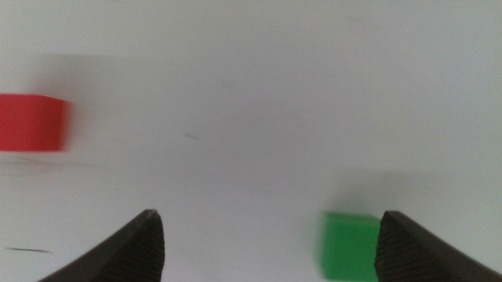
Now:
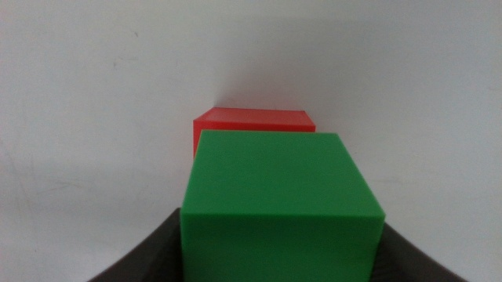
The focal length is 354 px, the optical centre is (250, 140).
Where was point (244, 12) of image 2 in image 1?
[21, 39]
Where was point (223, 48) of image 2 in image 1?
[10, 57]
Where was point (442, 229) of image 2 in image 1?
[136, 161]
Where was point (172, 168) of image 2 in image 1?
out of view
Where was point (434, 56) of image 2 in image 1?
[121, 62]
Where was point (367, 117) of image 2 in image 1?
[88, 94]
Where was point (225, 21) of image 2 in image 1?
[11, 43]
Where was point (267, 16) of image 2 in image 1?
[32, 41]
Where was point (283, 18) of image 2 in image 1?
[41, 42]
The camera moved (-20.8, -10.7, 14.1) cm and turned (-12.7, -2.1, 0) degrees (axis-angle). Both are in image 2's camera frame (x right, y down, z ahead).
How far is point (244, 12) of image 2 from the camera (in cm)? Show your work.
In image 1: (21, 39)
Lens distortion: small
Corrected for the turn = (21, 39) rotated by (12.7, 2.1, 0) degrees = (19, -49)
Parallax in x = 19 - 244 = -225 px
Pixels from centre = 19 - 250 = -231 px
Depth = (focal length * move right - pixels from centre * move ahead) / parallax = (354 * (-20.8) - (-231) * 14.1) / (-225) = (-7363.2 - (-3257.1)) / (-225) = -4106.1 / (-225) = 18.2 cm
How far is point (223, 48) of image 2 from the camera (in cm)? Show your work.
In image 1: (10, 57)
Lens distortion: small
Corrected for the turn = (10, 57) rotated by (12.7, 2.1, 0) degrees = (10, -29)
Parallax in x = 10 - 223 = -213 px
Pixels from centre = 10 - 250 = -240 px
Depth = (focal length * move right - pixels from centre * move ahead) / parallax = (354 * (-20.8) - (-240) * 14.1) / (-213) = (-7363.2 - (-3384)) / (-213) = -3979.2 / (-213) = 18.7 cm
